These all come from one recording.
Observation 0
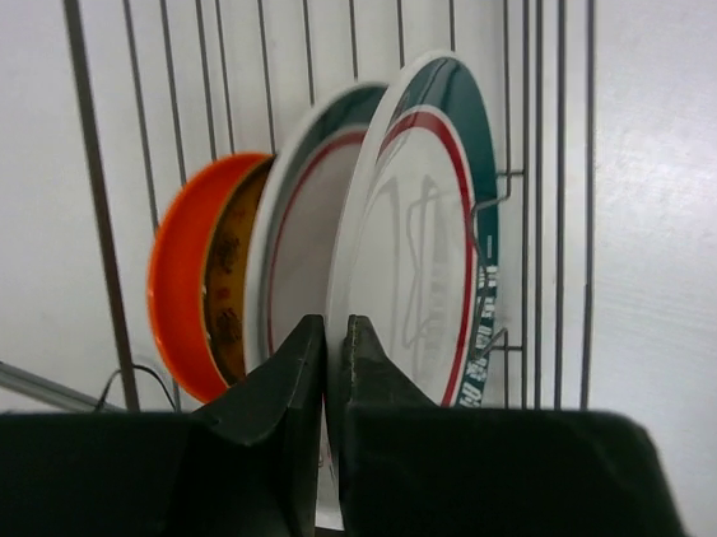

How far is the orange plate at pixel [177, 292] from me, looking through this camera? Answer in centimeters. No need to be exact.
~24 cm.
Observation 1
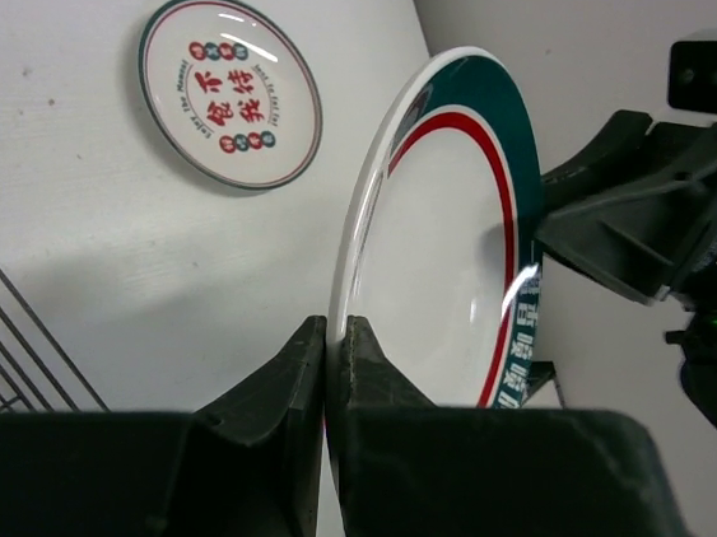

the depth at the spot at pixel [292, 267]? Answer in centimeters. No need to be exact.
~52 cm.
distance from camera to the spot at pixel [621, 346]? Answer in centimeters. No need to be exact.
~74 cm.
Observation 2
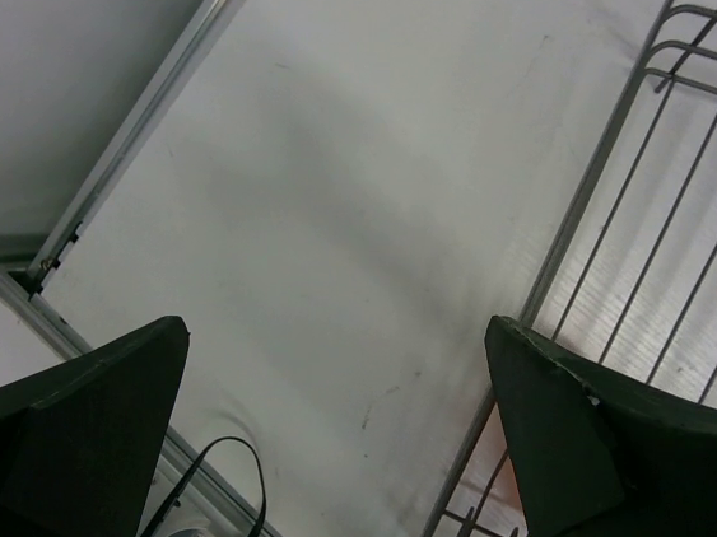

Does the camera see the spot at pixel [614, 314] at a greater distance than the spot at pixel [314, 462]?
Nope.
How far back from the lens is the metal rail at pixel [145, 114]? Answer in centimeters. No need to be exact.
~40 cm.
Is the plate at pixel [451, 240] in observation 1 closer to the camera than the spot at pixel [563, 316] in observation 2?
Yep.
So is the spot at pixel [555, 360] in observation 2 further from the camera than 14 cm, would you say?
Nope.
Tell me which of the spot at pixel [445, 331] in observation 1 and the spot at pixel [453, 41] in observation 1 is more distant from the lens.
The spot at pixel [453, 41] in observation 1.
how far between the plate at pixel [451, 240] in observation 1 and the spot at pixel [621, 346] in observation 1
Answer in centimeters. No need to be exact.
~62 cm.
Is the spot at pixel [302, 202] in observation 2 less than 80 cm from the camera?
Yep.
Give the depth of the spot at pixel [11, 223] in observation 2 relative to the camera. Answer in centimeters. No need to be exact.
~46 cm.
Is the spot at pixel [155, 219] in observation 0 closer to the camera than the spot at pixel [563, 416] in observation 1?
Nope.
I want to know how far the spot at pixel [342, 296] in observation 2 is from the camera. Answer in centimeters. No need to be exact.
~35 cm.
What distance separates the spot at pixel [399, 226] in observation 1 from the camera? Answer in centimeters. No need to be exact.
~20 cm.
